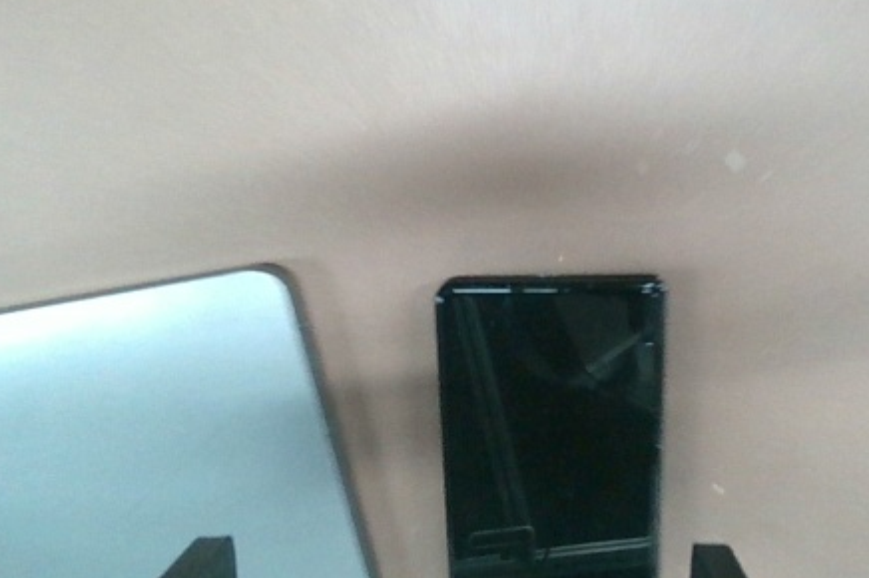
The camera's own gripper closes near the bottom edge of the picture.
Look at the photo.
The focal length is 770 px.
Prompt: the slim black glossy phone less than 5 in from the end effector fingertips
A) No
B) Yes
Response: B

